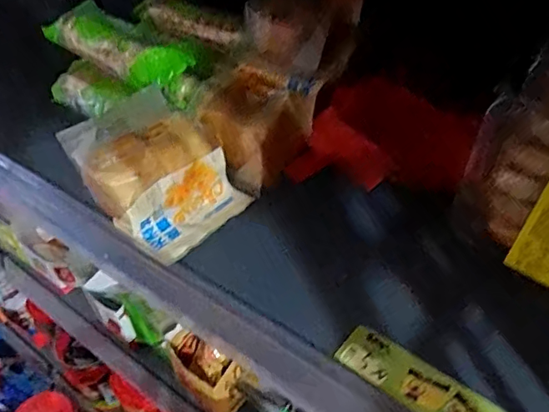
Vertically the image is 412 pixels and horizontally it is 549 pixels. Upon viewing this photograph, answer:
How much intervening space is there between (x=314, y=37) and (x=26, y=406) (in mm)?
972

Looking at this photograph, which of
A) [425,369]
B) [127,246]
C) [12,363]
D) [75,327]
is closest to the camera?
[425,369]

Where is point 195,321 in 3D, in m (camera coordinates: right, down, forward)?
(-0.063, 0.093, 0.398)

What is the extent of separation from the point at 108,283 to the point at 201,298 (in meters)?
0.36

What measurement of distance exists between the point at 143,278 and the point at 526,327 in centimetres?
31.3

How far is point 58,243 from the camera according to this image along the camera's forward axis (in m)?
0.75

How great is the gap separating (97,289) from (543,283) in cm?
57.4

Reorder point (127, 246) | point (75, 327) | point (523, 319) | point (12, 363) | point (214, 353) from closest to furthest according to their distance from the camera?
point (523, 319) < point (127, 246) < point (214, 353) < point (75, 327) < point (12, 363)

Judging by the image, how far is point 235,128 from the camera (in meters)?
0.46

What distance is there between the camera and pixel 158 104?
0.46m

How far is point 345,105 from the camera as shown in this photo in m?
0.50

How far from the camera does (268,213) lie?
0.46 m

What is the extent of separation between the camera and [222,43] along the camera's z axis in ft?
1.94

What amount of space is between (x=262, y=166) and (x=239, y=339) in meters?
0.15

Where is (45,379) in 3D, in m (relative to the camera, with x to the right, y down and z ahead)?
(-0.530, 0.402, 1.145)

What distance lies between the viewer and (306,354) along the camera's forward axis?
360 mm

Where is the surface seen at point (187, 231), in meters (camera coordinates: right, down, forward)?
(-0.078, 0.023, 0.441)

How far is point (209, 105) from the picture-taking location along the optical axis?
18.58 inches

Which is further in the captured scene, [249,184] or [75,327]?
[75,327]

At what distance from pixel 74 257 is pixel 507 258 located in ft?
2.01

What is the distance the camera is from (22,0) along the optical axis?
88.1cm

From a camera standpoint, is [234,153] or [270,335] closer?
[270,335]

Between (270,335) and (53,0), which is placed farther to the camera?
(53,0)
